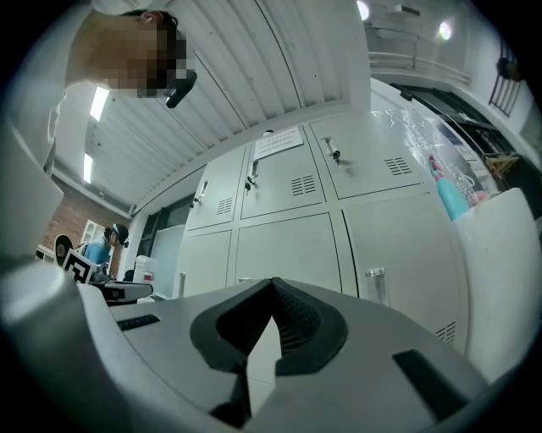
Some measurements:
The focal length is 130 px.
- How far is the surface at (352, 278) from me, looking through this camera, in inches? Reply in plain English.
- The surface at (352, 278) lies at roughly 8 in from the camera.
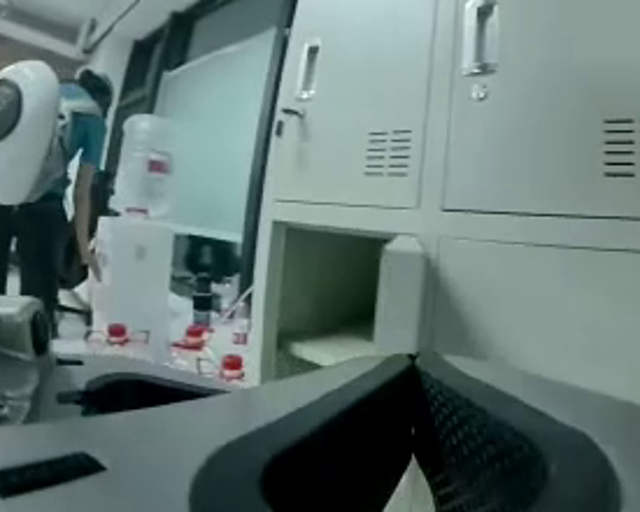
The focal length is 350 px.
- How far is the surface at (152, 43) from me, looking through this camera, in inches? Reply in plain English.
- The surface at (152, 43) lies at roughly 119 in from the camera.
